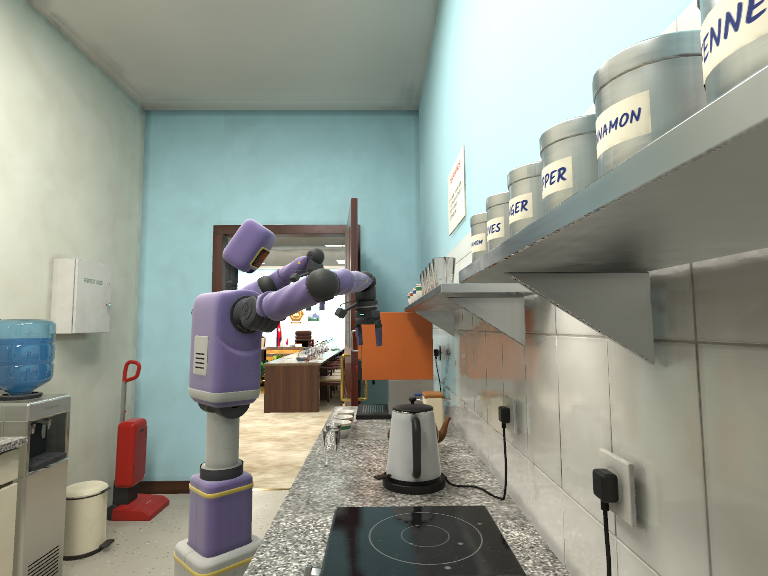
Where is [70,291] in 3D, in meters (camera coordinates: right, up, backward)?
(-1.917, -0.021, -2.780)

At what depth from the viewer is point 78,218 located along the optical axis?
9.952 feet

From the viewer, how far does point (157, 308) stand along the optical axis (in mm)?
3782

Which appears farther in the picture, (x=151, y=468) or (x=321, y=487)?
(x=151, y=468)

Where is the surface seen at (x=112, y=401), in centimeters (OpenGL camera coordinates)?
(-203.6, -85.1, -340.9)

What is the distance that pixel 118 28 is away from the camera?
112.06 inches

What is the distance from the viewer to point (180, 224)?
12.608ft

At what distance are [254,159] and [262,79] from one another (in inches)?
26.99

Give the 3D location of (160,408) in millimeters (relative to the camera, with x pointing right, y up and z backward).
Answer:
(-1826, -985, -3715)

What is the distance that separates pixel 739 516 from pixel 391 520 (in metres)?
0.615

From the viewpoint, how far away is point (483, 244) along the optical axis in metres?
0.652

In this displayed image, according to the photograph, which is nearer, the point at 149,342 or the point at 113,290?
the point at 113,290

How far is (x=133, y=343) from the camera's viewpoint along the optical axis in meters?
3.707

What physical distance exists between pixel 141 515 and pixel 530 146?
345.5 cm

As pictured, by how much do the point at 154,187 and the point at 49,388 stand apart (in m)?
1.839

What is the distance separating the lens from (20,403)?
7.117ft

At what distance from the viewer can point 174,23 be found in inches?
110.36

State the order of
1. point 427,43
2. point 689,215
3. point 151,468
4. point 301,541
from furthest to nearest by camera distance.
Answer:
point 151,468, point 427,43, point 301,541, point 689,215

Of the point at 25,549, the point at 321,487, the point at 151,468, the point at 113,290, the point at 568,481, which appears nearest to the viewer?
the point at 568,481

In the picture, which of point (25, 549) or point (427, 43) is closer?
point (25, 549)

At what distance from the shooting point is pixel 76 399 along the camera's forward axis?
300.3 cm

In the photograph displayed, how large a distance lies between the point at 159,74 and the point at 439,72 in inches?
84.21

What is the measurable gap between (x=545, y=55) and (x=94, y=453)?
3.648 meters
